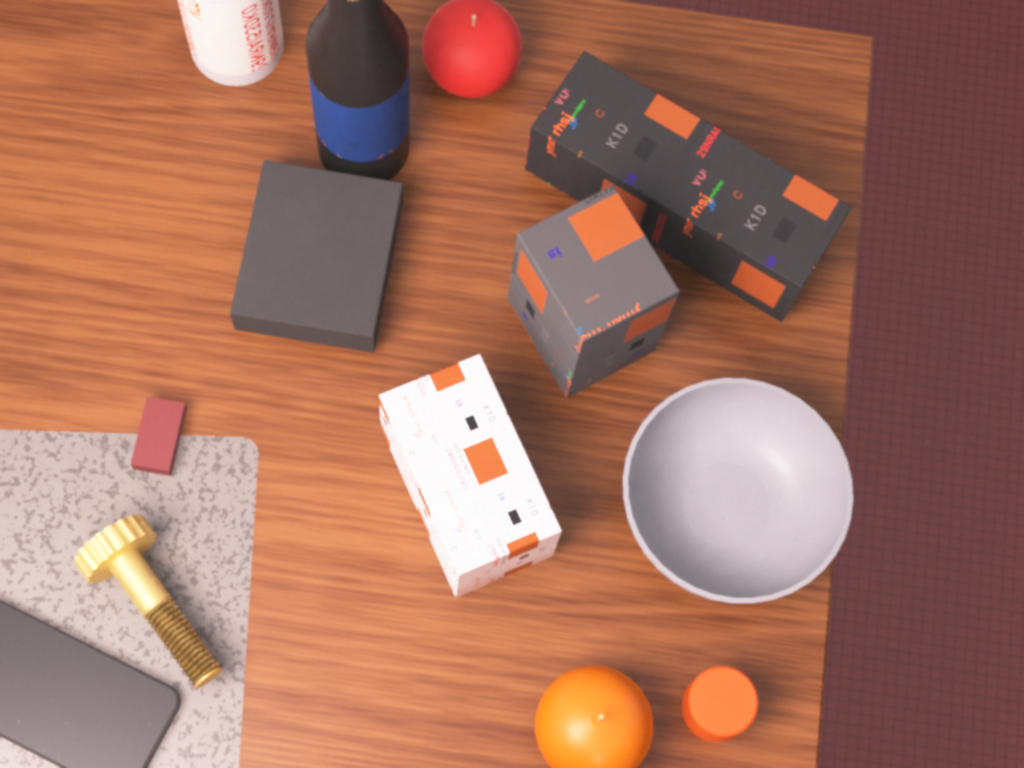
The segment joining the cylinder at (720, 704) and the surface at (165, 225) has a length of 18.1 inches.
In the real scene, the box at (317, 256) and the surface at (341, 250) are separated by 0.6 inches, point to point.
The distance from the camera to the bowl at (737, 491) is 43.3 inches.
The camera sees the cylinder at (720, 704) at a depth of 40.6 inches.
